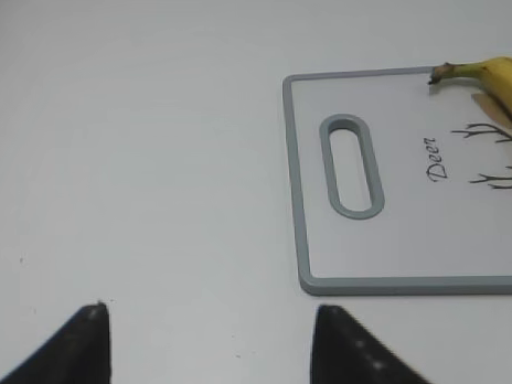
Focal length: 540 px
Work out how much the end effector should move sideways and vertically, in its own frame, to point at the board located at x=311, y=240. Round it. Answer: Shift 8 centimetres to the right and 10 centimetres down.
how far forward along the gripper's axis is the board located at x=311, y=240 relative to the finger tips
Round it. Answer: 26 centimetres or so.
